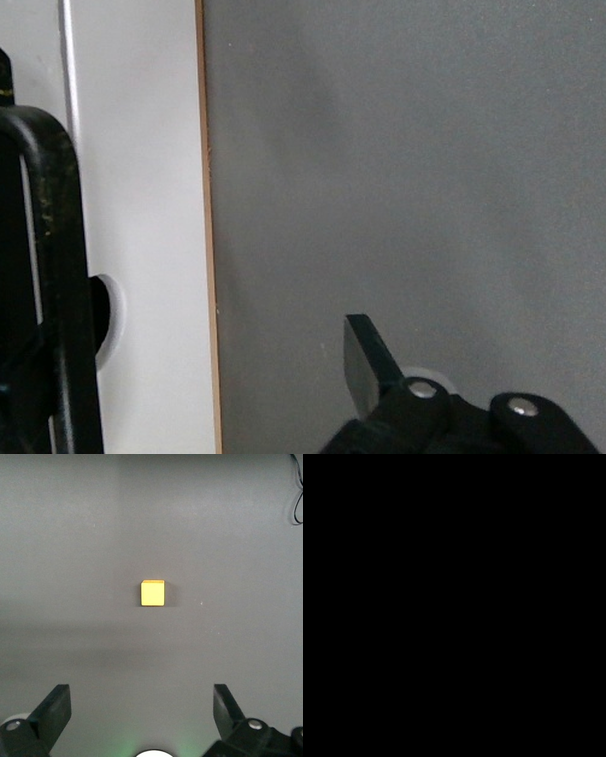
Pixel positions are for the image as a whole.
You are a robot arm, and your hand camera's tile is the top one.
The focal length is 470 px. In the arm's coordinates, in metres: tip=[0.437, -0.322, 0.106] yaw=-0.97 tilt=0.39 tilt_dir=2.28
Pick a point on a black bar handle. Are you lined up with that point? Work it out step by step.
Black bar handle: at (57, 225)
Where the gripper would land: (298, 252)
Error right in the picture ~ -0.020 m
Error up in the picture ~ 0.054 m
Picture right, in the arm's axes = (cos(yaw), sin(yaw)) = (cos(-0.97), sin(-0.97)) = (0.565, -0.825)
Picture up, in the arm's axes = (-sin(yaw), cos(yaw)) = (0.825, 0.565)
Move = error right * picture right + error up * picture up = -0.020 * (0.565, -0.825) + 0.054 * (0.825, 0.565) = (0.033, 0.047) m
Target = tip + move = (0.437, -0.322) + (0.033, 0.047) = (0.470, -0.275) m
Distance to move = sqrt(0.033**2 + 0.047**2) = 0.057 m
Lined up (within 0.02 m)? 0.057 >= 0.02, so no
